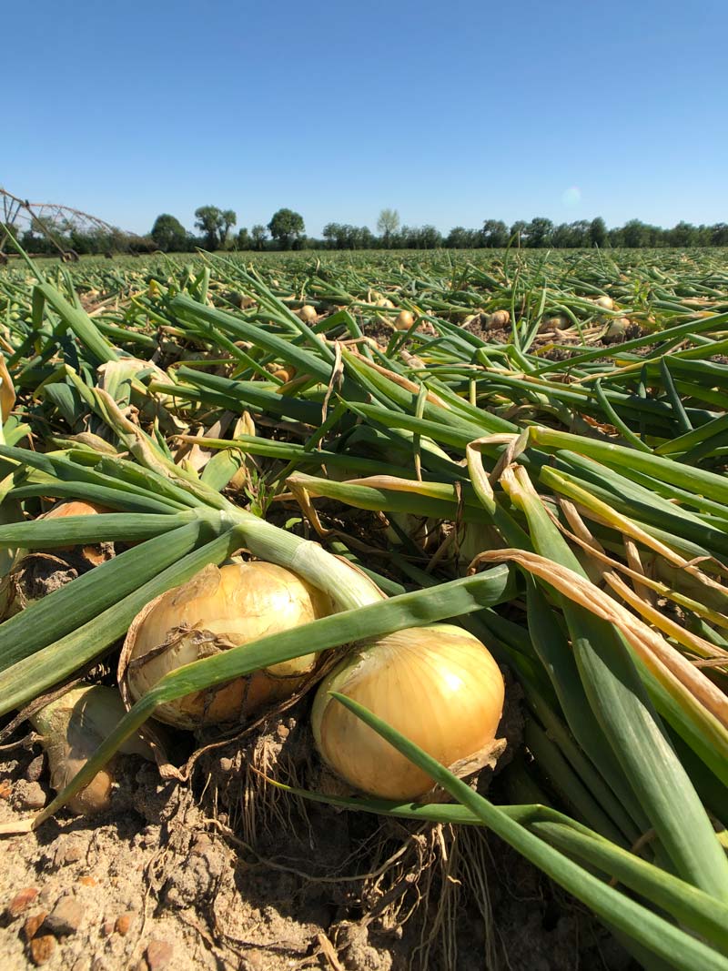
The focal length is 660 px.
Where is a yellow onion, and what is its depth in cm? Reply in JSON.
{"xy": [216, 632], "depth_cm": 27.8}
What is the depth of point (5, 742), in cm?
33.7
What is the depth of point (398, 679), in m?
0.253
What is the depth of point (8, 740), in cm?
33.7
